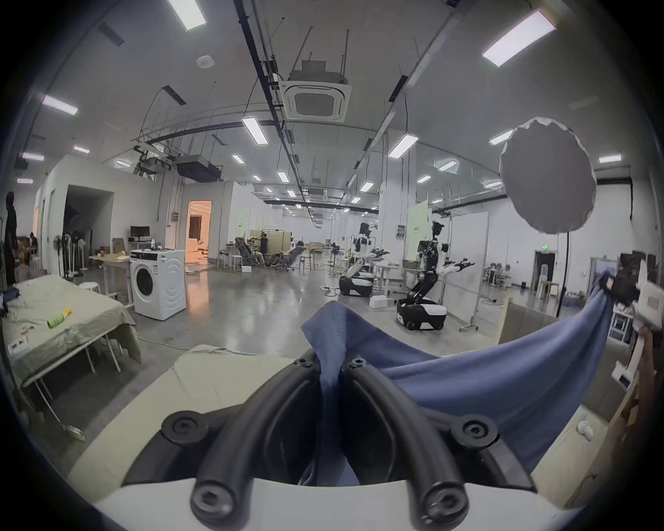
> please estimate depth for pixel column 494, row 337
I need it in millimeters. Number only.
2151
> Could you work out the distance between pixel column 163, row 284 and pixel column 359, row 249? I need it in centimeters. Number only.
351.4
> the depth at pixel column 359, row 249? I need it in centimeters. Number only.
408.0
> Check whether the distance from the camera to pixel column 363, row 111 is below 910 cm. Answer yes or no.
yes
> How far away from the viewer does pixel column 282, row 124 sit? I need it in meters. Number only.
3.732
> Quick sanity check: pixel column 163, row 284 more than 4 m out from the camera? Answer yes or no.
no
